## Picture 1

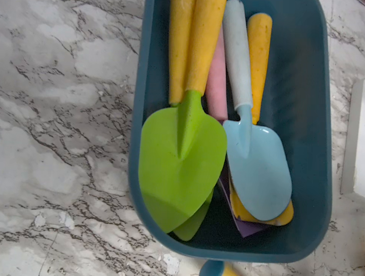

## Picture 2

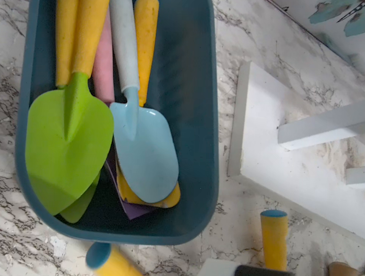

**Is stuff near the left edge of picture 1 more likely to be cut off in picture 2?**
yes

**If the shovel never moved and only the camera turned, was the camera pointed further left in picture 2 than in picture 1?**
no

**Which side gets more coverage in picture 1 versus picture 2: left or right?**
left

